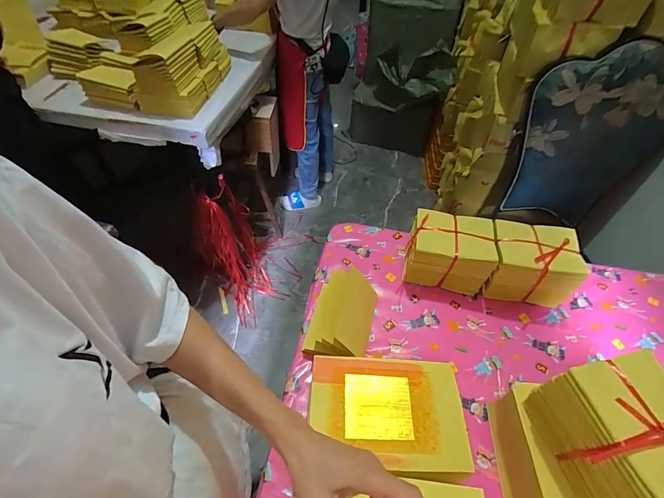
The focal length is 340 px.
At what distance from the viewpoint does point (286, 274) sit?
164.0cm

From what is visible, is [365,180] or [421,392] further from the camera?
[365,180]

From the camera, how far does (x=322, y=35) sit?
1405mm

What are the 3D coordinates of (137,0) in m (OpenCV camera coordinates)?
(-0.765, -0.979, 1.328)

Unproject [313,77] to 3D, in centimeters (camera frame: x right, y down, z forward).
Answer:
(-7.9, -74.5, 146.6)

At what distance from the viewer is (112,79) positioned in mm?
996

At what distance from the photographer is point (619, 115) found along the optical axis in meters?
0.986

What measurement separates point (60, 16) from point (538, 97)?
6.004 ft

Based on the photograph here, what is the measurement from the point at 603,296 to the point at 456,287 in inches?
13.24

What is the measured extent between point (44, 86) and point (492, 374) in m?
1.559

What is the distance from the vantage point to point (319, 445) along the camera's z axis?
0.328 m

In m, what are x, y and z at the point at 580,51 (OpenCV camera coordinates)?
(0.714, -0.568, 0.970)

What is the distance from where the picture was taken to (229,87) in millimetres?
1405

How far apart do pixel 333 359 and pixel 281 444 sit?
0.243m

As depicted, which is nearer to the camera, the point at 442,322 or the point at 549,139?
the point at 442,322

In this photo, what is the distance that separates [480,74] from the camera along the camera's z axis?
144.9cm

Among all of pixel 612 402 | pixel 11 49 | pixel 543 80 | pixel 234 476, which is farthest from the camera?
pixel 11 49

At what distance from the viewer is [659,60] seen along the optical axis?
2.933 ft

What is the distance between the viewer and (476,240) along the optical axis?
2.232ft

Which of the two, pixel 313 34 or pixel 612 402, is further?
pixel 313 34

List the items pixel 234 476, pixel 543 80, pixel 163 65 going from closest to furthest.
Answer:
pixel 234 476 → pixel 163 65 → pixel 543 80

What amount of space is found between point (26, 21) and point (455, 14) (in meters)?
1.892

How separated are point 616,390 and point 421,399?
242mm
